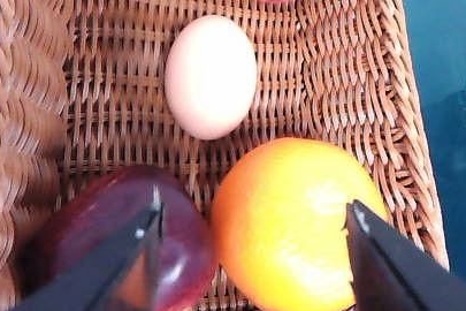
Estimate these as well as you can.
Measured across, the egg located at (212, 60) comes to 4.3cm.
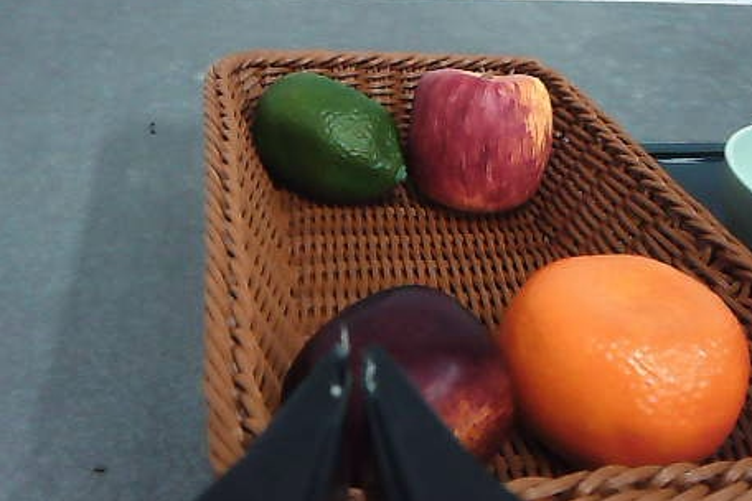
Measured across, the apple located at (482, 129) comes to 6.6cm.
